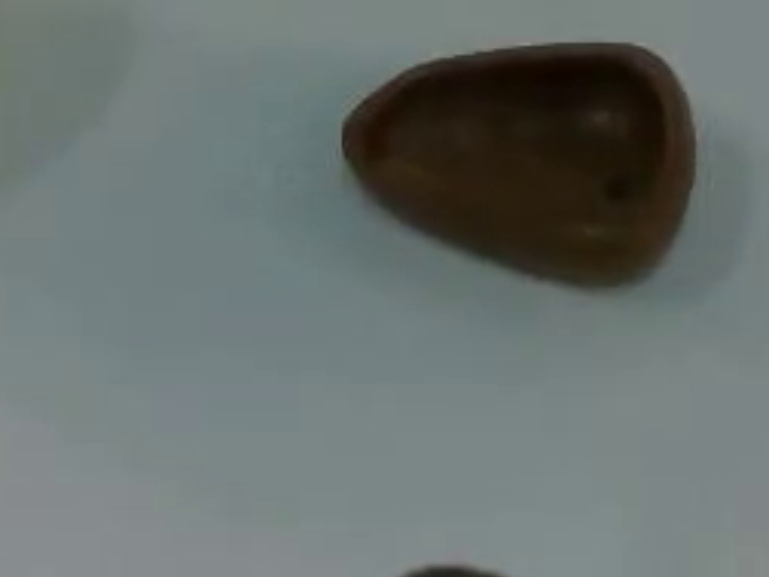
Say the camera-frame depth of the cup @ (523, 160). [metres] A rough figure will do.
0.51m
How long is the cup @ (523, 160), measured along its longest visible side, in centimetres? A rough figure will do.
9cm
